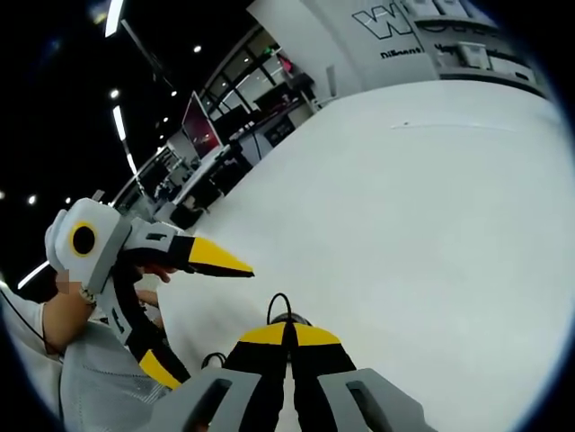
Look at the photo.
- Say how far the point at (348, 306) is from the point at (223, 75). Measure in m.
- A straight line from the point at (348, 306) to the point at (223, 75) would be 4.749 m long.
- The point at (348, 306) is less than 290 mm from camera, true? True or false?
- true
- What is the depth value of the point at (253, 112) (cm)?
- The point at (253, 112) is at a depth of 230.6 cm.
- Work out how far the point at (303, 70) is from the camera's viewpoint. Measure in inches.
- The camera sees the point at (303, 70) at a depth of 67.1 in.
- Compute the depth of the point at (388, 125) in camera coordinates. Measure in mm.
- In this image, the depth of the point at (388, 125) is roughly 333 mm.
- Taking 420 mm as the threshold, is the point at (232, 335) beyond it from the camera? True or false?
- false
